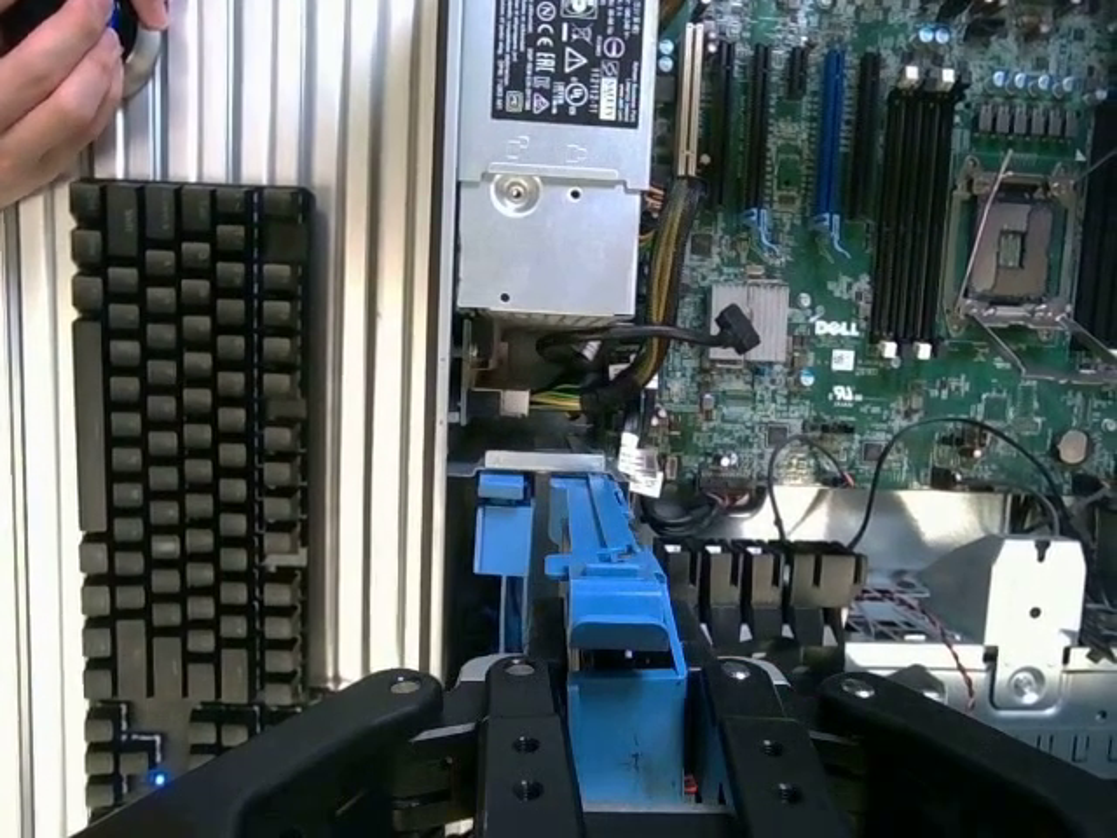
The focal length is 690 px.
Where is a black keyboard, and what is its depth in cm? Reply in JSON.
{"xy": [192, 271], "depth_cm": 36.0}
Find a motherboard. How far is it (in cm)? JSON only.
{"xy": [904, 170], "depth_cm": 38.7}
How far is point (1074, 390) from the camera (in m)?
0.41
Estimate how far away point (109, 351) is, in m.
0.36
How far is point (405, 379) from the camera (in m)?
0.40
